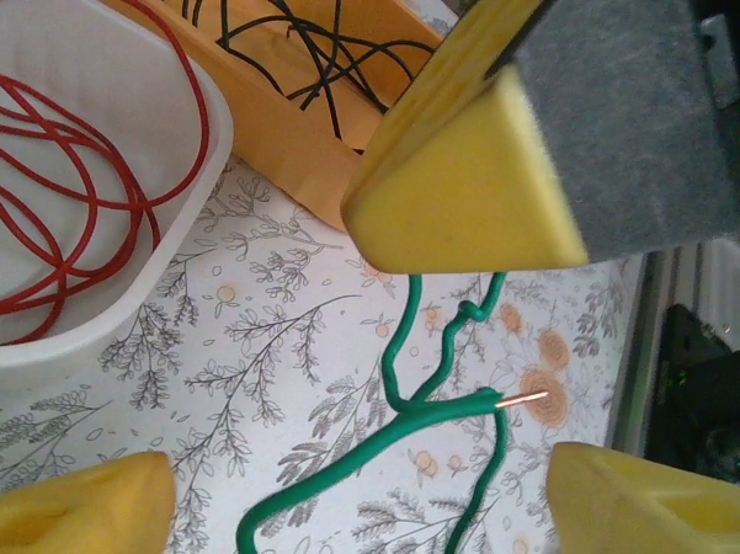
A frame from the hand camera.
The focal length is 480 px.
Question: What is the two-direction offset between the gripper axis and the white plastic tray near x=117, y=74?
Answer: Left by 11.1 cm, up by 6.8 cm

Question: Is the white plastic tray near x=117, y=74 beyond where the jaws end up after a 23 cm advance along their pointing direction? Reply YES or NO.
Answer: NO

